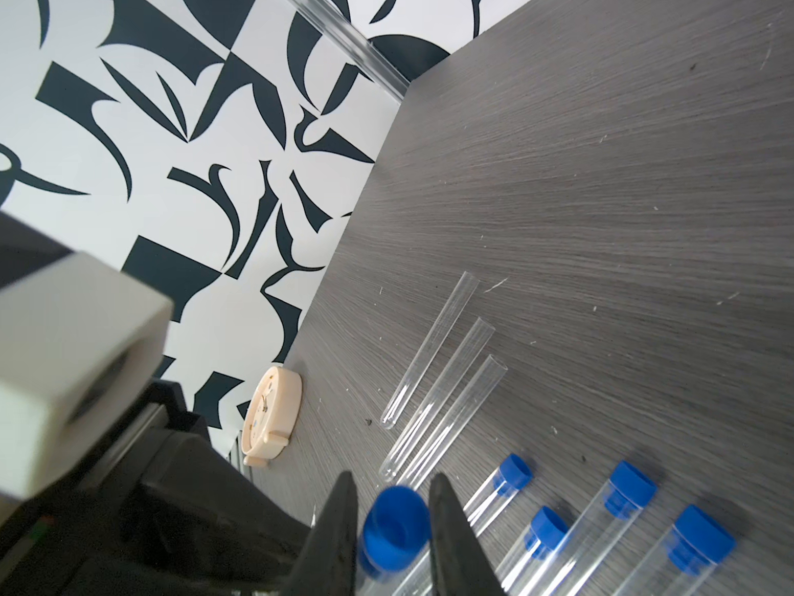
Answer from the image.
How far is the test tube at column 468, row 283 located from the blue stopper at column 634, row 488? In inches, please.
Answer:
7.5 in
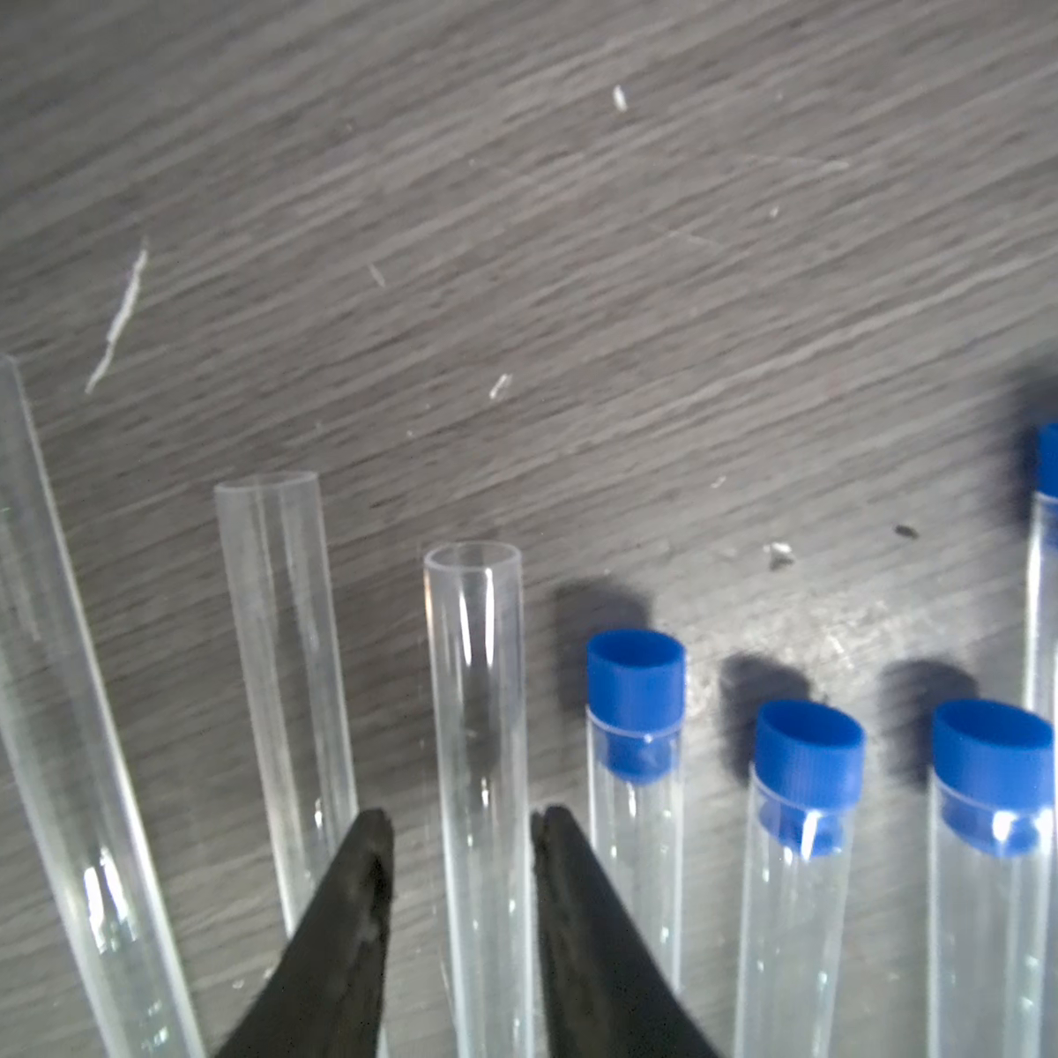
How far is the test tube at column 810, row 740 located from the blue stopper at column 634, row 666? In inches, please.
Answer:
1.2 in
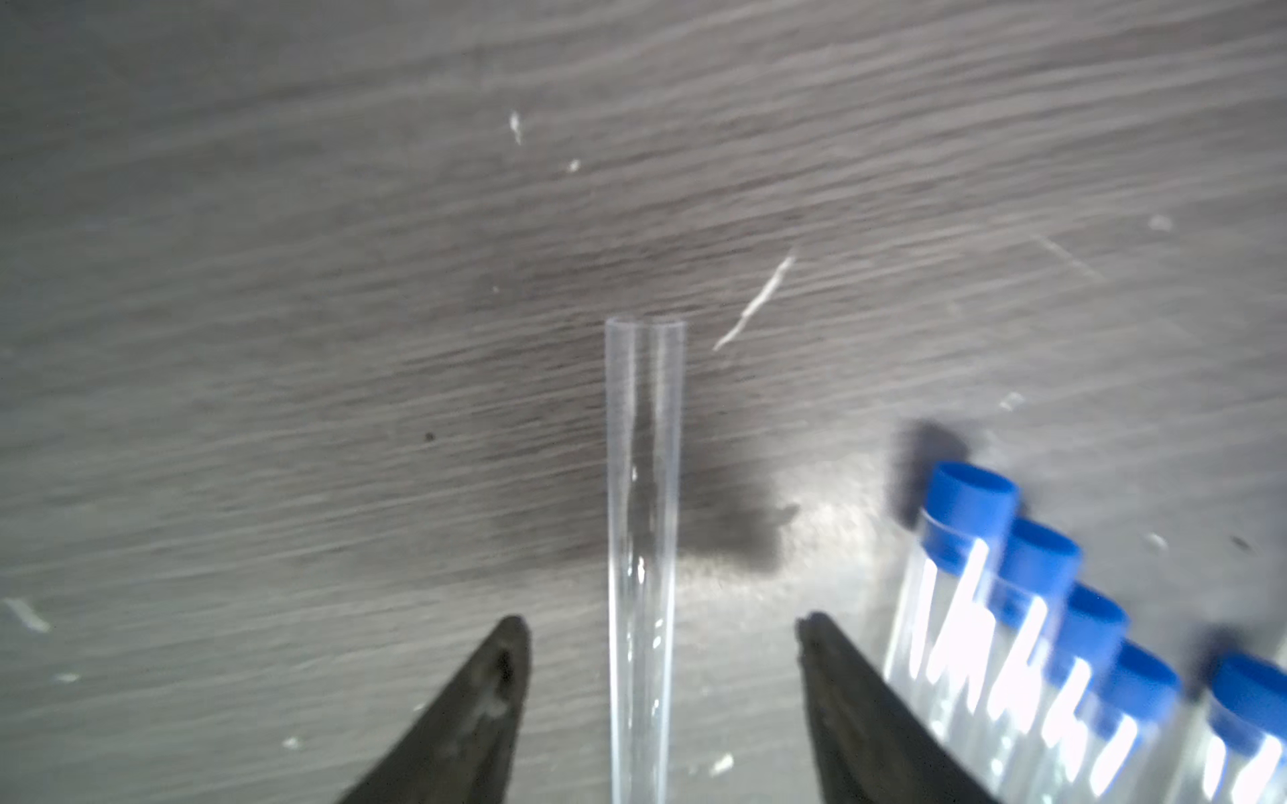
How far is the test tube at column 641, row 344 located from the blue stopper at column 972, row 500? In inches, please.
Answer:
2.9 in
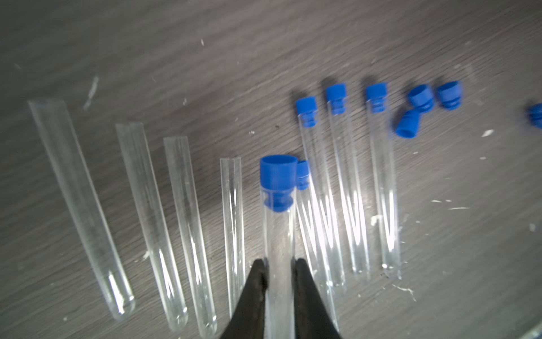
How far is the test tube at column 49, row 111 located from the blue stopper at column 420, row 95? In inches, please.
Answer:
10.7 in
